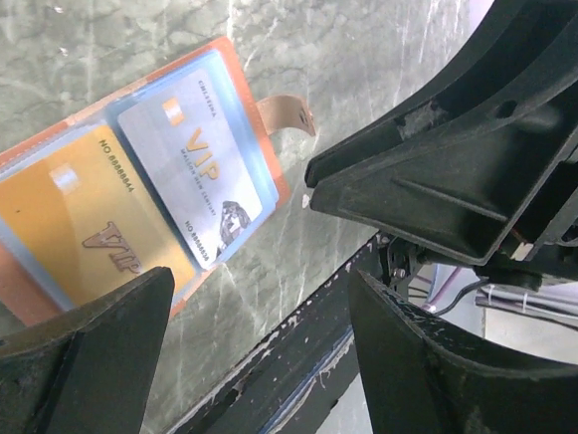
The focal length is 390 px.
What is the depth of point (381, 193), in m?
0.167
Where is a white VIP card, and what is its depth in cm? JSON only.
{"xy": [179, 134], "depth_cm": 18.2}
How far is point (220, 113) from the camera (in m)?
0.201
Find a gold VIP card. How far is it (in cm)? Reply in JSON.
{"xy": [75, 213], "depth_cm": 15.4}
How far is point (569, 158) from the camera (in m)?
0.141
